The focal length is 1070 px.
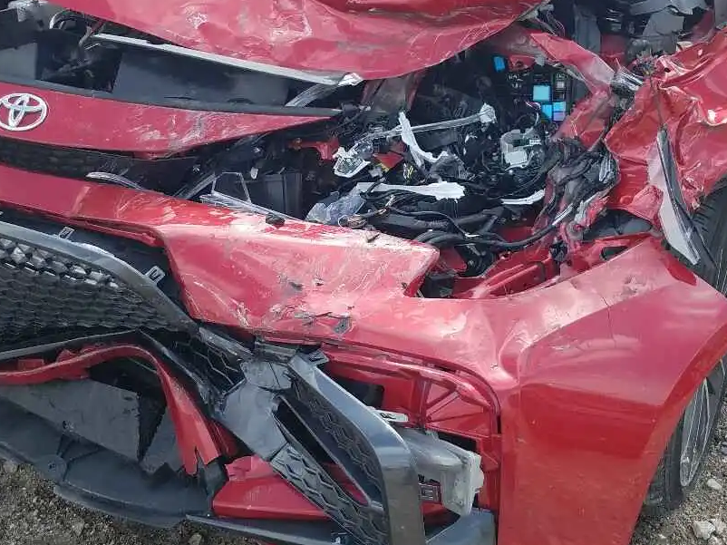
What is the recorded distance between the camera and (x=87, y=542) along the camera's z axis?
2.53m

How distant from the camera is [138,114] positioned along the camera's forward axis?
7.48ft

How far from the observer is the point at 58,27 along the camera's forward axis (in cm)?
272

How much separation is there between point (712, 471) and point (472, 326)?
123 cm

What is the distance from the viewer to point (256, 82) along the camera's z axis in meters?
2.36

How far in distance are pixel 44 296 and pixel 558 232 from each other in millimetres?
1030

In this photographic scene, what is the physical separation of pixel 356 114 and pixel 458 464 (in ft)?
2.92

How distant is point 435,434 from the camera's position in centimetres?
190

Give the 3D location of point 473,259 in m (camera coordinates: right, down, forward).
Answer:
(0.23, -0.03, 2.23)

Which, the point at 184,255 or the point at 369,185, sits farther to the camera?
the point at 369,185

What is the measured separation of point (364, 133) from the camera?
7.91 feet

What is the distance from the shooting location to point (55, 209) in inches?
85.5

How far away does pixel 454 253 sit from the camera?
2.25 meters

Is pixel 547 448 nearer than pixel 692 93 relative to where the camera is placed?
Yes

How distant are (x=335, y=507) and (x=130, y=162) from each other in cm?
87

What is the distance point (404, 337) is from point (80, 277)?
63 cm

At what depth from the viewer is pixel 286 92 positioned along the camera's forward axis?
93.8 inches

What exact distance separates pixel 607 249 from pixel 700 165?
0.31 meters

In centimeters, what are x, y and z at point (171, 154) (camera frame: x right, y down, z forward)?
(-40, -25, 225)

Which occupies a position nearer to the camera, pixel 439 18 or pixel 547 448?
pixel 547 448

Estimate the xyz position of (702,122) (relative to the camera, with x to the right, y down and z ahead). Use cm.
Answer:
(71, -31, 223)
